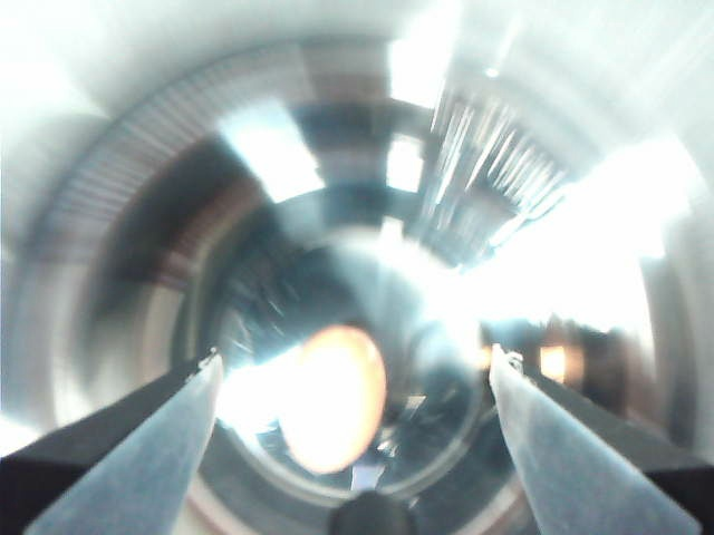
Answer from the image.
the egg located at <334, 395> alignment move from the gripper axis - left by 1.6 centimeters, then down by 8.2 centimeters
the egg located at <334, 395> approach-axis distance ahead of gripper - 10.0 centimeters
